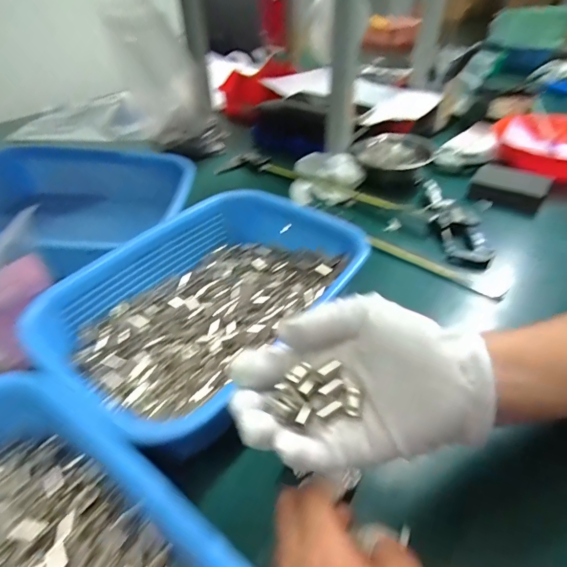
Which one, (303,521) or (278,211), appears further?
(278,211)

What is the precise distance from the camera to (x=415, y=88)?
0.860 meters

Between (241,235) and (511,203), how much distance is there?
1.329ft

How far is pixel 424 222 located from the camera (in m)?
0.532

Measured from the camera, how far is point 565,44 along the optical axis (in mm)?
1510

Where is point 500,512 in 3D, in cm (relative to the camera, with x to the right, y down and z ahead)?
(16.1, 16.9, 28.8)

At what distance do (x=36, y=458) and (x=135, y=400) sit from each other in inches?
2.75

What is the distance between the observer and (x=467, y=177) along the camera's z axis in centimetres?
67.9

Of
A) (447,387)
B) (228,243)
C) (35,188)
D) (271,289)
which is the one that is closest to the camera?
(447,387)

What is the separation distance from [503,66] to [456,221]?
129.4cm

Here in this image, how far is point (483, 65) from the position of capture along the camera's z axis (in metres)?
0.848

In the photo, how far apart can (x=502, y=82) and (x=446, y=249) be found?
138.8 centimetres

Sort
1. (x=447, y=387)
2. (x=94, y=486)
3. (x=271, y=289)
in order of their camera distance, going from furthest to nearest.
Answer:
(x=271, y=289), (x=94, y=486), (x=447, y=387)

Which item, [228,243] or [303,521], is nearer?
[303,521]

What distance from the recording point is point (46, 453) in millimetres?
262

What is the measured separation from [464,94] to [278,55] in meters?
0.514

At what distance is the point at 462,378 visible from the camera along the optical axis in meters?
0.201

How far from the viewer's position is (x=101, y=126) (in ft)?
2.947

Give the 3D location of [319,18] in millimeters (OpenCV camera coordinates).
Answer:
(77, -559, 820)

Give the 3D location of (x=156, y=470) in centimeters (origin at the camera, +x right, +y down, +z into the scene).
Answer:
(-7.2, 10.7, 22.1)

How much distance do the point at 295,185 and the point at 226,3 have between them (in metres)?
1.053

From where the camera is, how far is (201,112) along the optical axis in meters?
0.783
